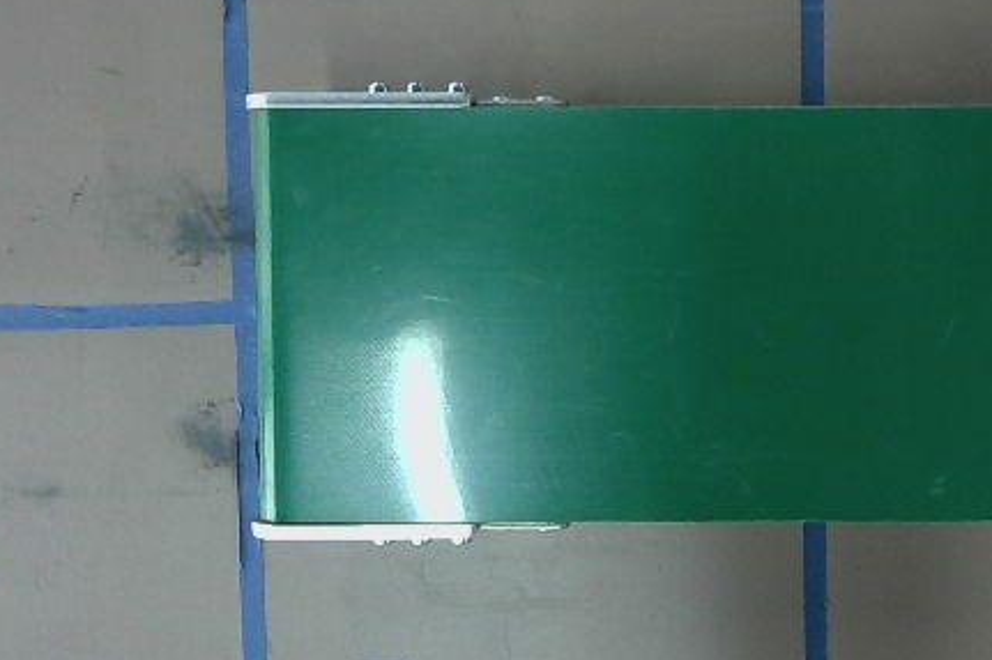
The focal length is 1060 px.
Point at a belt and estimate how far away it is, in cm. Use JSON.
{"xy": [825, 316], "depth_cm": 38.2}
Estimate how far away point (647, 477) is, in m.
0.38
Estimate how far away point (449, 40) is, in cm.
44.9
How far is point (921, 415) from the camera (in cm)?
38.2
